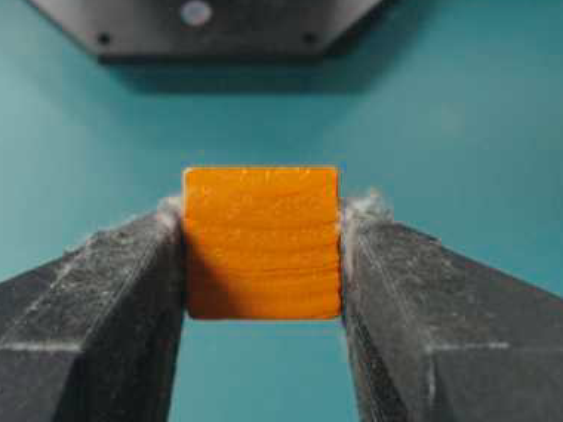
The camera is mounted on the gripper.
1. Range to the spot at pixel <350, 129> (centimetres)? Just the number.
35.1
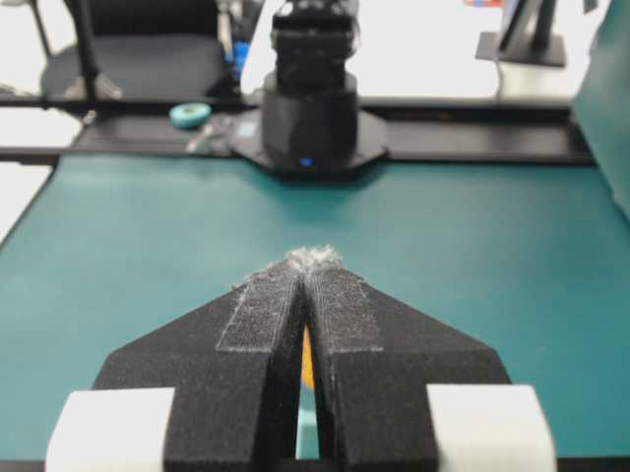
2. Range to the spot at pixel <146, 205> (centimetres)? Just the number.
72.6
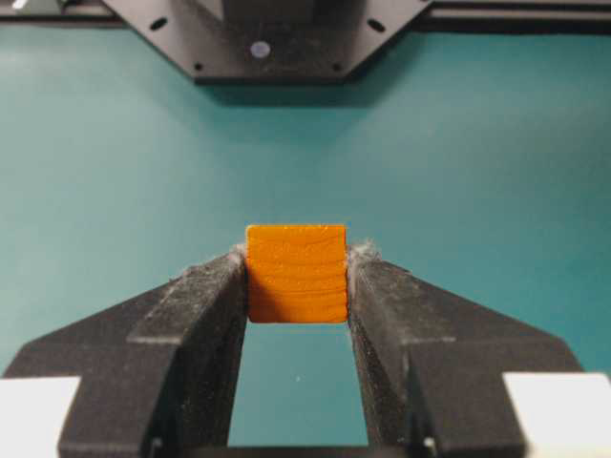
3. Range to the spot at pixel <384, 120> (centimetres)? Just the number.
34.1
